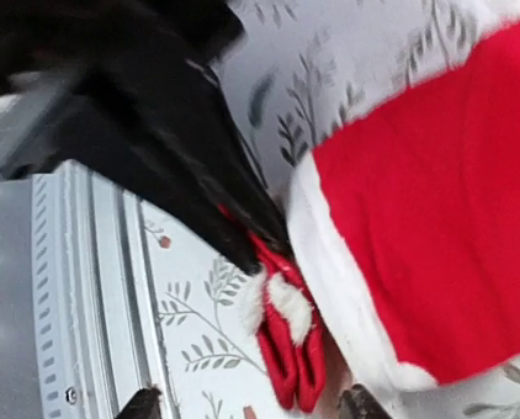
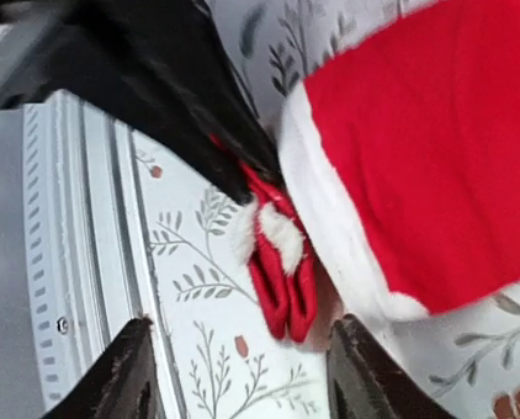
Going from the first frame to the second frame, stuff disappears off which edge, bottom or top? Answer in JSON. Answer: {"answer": "top"}
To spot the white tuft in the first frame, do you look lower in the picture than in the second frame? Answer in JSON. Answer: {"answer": "yes"}
